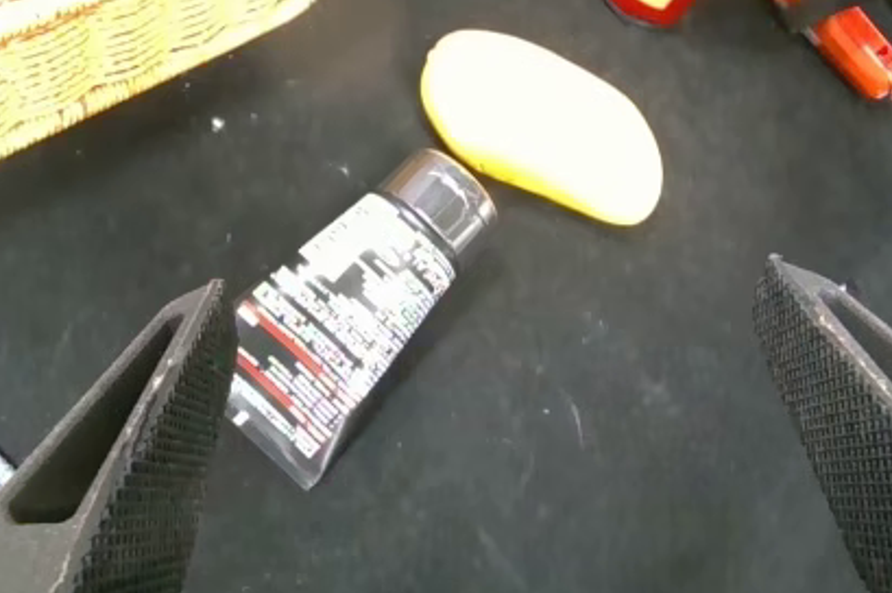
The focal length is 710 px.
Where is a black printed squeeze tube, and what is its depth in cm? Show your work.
Location: (332, 312)
Opposite edges: (249, 434), (438, 154)
Size in the image = sqrt((438 - 249)^2 + (434 - 154)^2) = 338 px
Real size: about 12.9 cm
Distance from the camera = focal length * real size / size in the image = 710 * 12.9 / 338 = 27.1 cm
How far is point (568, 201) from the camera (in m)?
0.314
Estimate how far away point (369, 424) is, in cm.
27.7
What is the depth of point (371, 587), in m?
0.257
